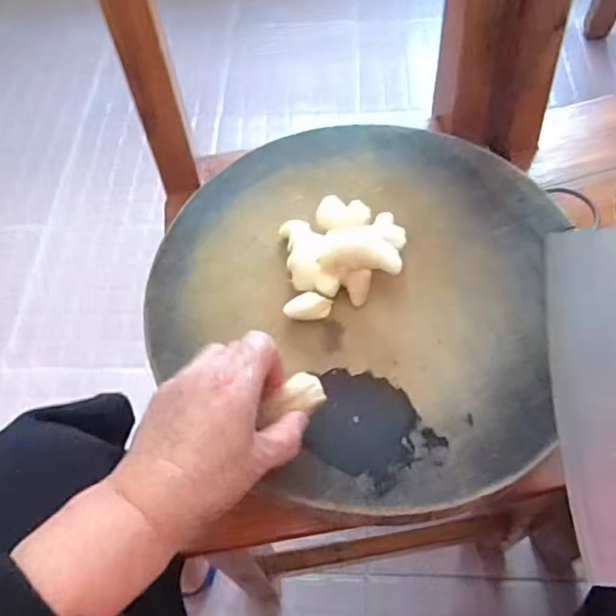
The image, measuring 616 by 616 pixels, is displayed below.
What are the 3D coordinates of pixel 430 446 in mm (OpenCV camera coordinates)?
(84, 96, 398)

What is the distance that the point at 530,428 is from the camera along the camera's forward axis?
1.291ft

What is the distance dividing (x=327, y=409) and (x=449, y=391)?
0.089m

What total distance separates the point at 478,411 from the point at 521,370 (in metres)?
0.045

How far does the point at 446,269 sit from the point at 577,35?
118.8 cm

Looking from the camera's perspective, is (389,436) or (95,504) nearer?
(95,504)

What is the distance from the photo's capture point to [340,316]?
1.492 feet

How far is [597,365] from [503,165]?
267 millimetres

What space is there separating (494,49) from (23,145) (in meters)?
1.092

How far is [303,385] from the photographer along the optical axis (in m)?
0.391

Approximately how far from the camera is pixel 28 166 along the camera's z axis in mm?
1228

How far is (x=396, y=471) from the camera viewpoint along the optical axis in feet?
1.277

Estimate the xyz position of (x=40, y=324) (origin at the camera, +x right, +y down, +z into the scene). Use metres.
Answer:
(-0.476, 0.030, 1.025)

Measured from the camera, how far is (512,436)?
1.294ft

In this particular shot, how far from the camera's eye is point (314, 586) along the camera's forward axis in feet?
2.538

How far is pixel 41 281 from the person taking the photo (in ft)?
3.514

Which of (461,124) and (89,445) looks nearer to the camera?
(89,445)

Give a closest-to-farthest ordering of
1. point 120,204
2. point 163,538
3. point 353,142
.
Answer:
point 163,538 → point 353,142 → point 120,204

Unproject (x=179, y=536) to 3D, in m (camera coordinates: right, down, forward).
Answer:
(-0.067, 0.120, 0.302)

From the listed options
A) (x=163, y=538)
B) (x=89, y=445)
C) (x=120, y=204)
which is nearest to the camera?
(x=163, y=538)

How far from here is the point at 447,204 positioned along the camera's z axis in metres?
0.506

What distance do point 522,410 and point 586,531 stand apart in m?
0.102

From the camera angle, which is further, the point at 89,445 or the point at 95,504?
the point at 89,445
